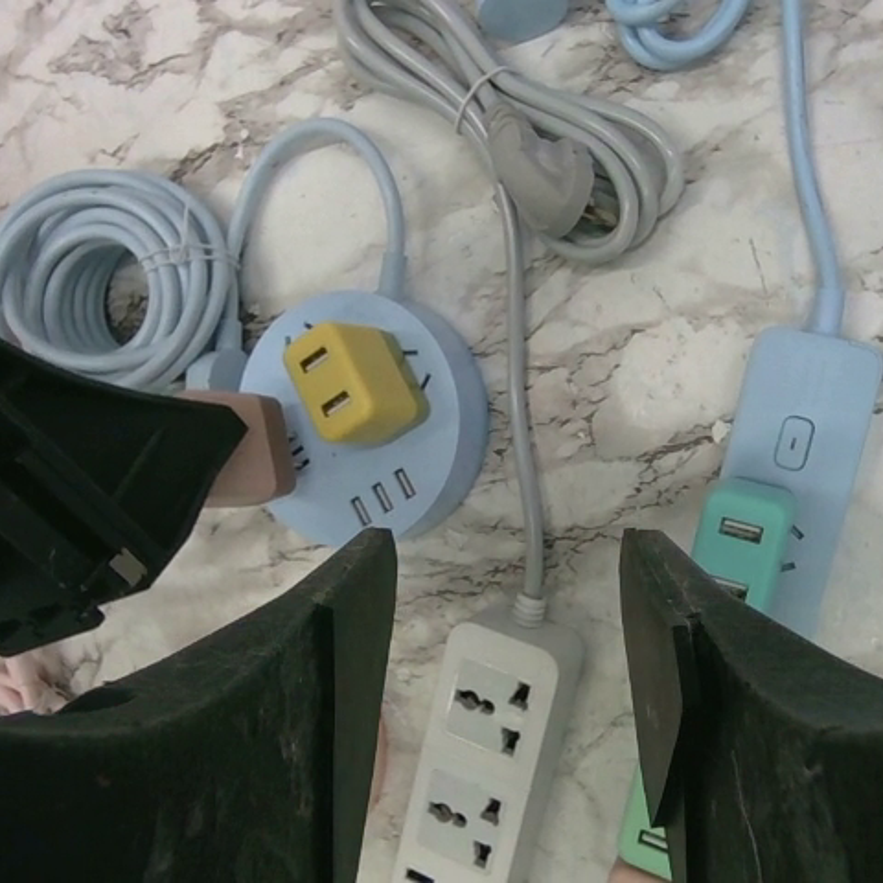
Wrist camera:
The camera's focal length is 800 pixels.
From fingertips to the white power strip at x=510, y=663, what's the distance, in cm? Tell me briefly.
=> About 17.2 centimeters straight-line.
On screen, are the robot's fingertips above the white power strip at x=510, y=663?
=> Yes.
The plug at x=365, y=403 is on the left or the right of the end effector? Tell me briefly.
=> Hmm, left.
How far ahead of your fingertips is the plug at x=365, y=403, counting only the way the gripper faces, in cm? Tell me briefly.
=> Something like 10.9 centimeters.
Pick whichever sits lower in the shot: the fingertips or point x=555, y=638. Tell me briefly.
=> In the shot, point x=555, y=638 appears lower than the fingertips.
